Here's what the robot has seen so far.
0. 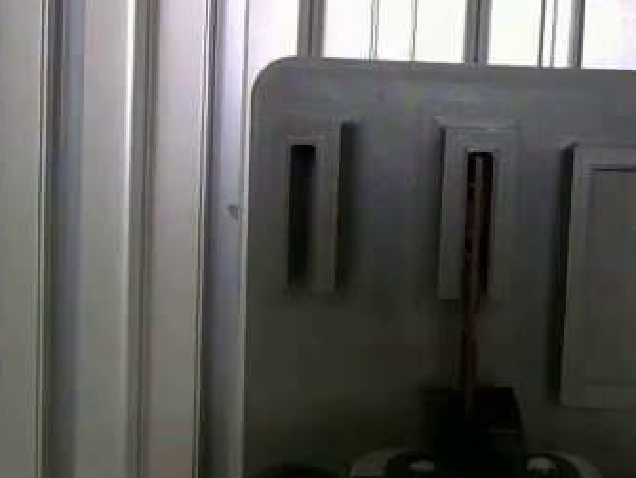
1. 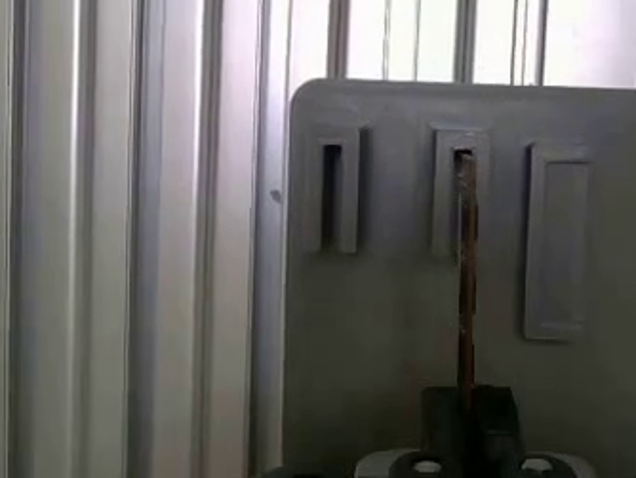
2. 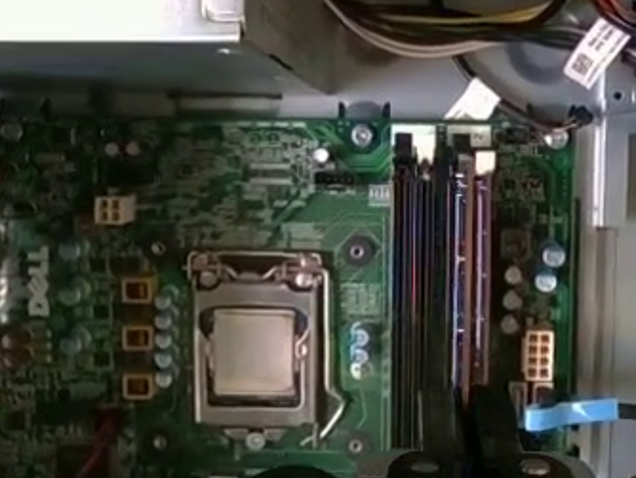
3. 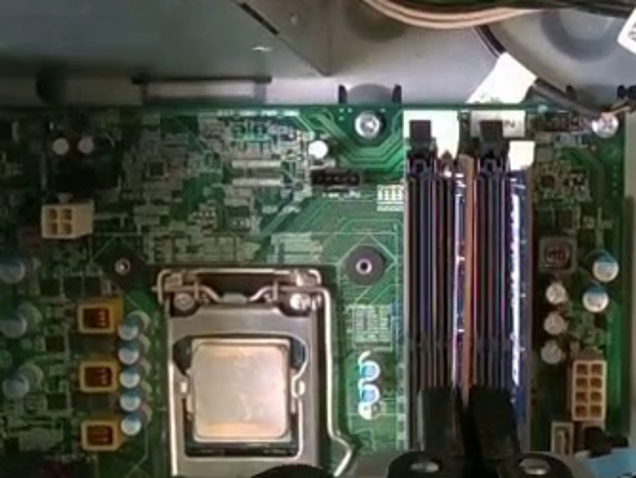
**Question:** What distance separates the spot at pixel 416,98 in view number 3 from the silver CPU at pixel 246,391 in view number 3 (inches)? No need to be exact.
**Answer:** That's roughly 4 inches.

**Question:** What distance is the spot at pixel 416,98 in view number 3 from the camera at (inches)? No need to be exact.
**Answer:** 9 inches.

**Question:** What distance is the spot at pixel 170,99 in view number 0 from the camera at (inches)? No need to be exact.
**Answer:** The camera is 7 inches from the spot at pixel 170,99 in view number 0.

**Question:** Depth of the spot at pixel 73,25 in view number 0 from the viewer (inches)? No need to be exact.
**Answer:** Roughly 7 inches.

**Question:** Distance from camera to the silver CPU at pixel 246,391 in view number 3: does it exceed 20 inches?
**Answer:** no

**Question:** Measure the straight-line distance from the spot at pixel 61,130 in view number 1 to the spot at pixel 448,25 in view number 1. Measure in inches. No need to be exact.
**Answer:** Just about 5 inches.

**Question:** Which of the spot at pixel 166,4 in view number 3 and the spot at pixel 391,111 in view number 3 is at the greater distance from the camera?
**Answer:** The spot at pixel 391,111 in view number 3, by depth.

